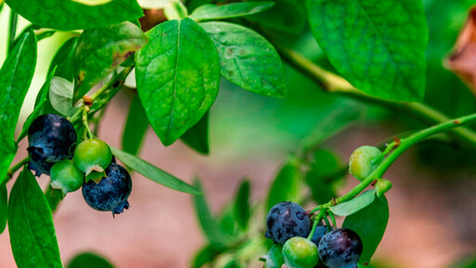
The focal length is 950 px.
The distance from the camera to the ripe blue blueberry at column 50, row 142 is 28 cm.
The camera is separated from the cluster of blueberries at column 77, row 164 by 28 cm.
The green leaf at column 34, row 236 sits 29 cm from the camera.
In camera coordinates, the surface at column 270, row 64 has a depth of 30 cm.
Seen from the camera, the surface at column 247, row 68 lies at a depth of 30 cm.
